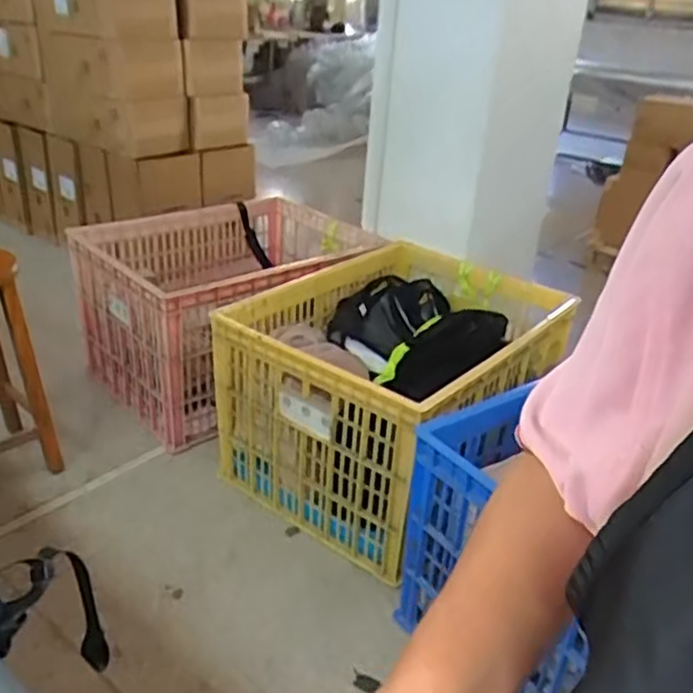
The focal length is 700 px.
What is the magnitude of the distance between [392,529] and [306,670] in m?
0.350

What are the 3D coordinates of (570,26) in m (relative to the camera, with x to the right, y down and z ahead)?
(0.657, -0.938, 2.044)

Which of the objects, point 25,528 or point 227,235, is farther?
point 227,235

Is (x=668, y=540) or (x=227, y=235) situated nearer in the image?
(x=668, y=540)

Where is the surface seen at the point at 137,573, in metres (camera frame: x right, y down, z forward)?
(-0.514, 0.557, 1.712)

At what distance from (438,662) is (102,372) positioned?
7.908 feet

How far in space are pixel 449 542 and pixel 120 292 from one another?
1.335 m

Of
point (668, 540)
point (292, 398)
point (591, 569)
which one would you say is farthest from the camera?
point (292, 398)

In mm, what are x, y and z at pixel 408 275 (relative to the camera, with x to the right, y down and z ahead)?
(196, -227, 2209)

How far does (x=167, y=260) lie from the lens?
252.2 cm

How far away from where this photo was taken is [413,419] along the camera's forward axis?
144.0cm

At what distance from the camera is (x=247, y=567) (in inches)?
69.45

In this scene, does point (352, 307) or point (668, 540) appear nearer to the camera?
point (668, 540)

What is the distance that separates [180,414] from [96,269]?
2.325ft

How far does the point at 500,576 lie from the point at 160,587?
1.536 metres

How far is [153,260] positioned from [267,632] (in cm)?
138.9

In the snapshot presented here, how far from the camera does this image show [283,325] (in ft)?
6.134

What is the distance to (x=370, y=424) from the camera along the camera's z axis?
1.535 m

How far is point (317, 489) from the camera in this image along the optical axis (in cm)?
175.2

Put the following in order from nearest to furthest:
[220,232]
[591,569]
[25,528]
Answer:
[591,569]
[25,528]
[220,232]

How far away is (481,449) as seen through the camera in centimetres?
146.2

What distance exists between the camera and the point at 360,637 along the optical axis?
155.5 cm

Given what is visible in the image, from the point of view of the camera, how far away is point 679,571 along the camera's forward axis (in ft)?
0.658
